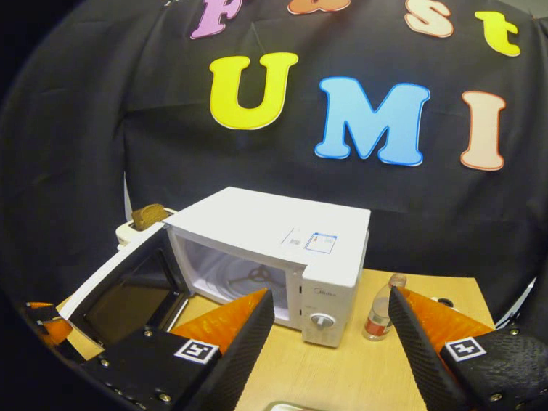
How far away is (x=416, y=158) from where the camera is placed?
22.24 inches

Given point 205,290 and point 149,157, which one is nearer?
point 205,290

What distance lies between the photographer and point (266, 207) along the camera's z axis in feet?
1.717

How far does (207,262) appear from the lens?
0.575 m

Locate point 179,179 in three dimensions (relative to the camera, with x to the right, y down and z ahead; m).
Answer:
(-0.385, -0.110, 0.879)

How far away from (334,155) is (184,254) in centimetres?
50.8

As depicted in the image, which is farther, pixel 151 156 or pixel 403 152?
pixel 151 156

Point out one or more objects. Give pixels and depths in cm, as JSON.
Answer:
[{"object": "small bottle", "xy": [379, 313], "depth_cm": 35.0}]

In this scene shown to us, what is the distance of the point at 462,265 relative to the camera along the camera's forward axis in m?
0.585

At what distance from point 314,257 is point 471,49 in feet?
2.918

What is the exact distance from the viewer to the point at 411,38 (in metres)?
0.456

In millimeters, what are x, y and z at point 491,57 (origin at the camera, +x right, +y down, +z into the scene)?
(688, -586, 357)

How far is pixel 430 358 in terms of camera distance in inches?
2.28

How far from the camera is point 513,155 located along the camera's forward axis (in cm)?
42.7

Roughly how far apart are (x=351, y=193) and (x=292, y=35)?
63.9cm

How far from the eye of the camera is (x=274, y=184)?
0.743 metres

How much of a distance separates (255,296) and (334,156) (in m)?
0.589

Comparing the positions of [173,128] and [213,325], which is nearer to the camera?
[213,325]
